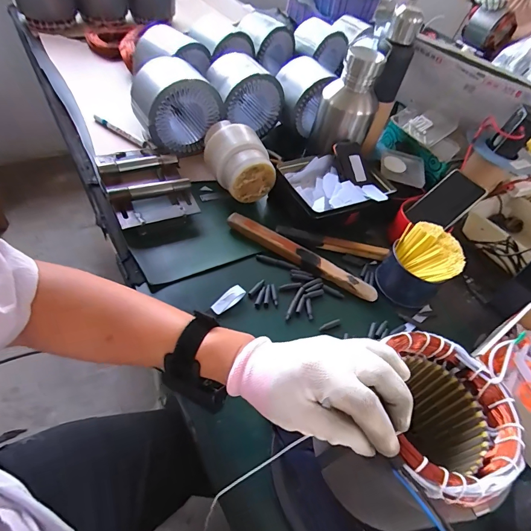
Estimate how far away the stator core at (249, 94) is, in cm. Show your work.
Opposite edges: (211, 64), (278, 121)
True size across the line of sight: about 19.4 cm
Size in the image = sqrt((278 - 211)^2 + (121 - 64)^2) = 88 px
Focal length: about 360 px
Depth = focal length * true size / size in the image = 360 * 19.4 / 88 = 79.4 cm
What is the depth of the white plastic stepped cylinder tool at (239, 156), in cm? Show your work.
Opposite edges: (214, 124), (263, 197)
True size across the line of sight: about 16.5 cm
Size in the image = sqrt((263 - 214)^2 + (197 - 124)^2) = 88 px
Depth = focal length * true size / size in the image = 360 * 16.5 / 88 = 67.5 cm
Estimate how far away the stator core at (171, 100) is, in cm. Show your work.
Opposite edges: (133, 75), (203, 146)
True size across the line of sight: about 20.0 cm
Size in the image = sqrt((203 - 133)^2 + (146 - 75)^2) = 100 px
Depth = focal length * true size / size in the image = 360 * 20.0 / 100 = 72.0 cm
